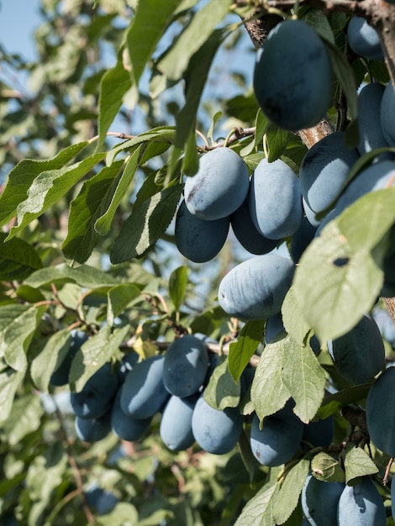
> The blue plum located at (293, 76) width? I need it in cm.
3.4cm.
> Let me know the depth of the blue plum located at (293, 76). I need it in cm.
41.3cm.
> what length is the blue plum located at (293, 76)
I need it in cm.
4.8cm.
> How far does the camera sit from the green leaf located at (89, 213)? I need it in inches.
22.3in.
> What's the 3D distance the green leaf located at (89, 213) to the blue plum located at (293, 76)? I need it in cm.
19.2cm.
